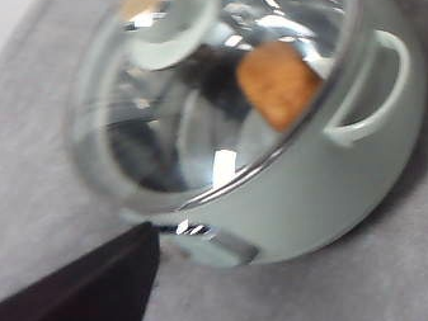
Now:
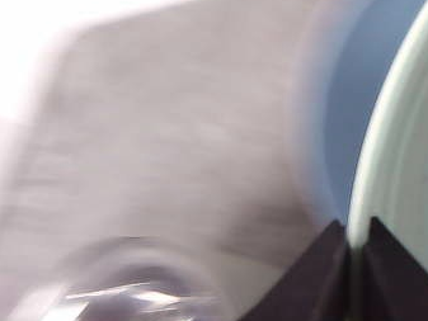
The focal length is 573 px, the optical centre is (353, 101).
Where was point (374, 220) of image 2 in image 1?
on the gripper
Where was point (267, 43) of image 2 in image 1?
out of view
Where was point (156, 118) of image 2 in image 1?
out of view
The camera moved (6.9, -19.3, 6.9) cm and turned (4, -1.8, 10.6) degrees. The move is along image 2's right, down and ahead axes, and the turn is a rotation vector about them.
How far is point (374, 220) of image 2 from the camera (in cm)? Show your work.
In image 1: it moves with the camera, so can't triangulate
Estimated depth ≈ 12.4 cm
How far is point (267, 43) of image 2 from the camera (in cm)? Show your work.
In image 1: out of view, so can't triangulate
Estimated depth ≈ 61.7 cm
